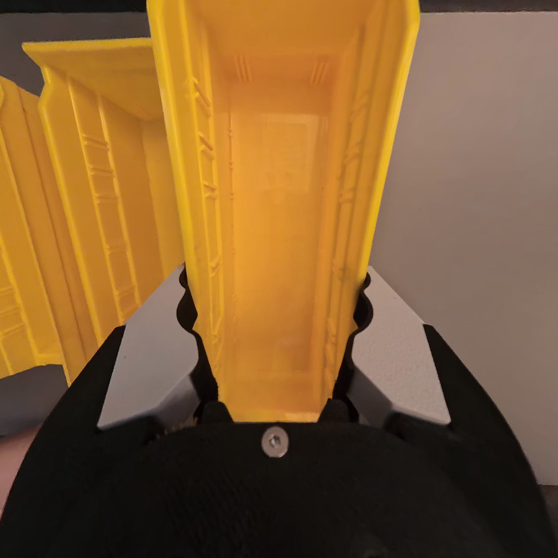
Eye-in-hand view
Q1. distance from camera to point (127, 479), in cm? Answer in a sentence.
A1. The depth of point (127, 479) is 4.5 cm.

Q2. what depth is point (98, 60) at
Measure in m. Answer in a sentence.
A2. Looking through the camera, point (98, 60) is about 0.164 m away.

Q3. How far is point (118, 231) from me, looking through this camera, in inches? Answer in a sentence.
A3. In camera coordinates, point (118, 231) has a depth of 9.3 in.

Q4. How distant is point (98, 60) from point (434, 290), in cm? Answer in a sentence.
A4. Point (434, 290) and point (98, 60) are 38.1 cm apart.

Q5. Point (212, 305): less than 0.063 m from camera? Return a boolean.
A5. False

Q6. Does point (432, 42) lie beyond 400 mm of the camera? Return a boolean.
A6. False

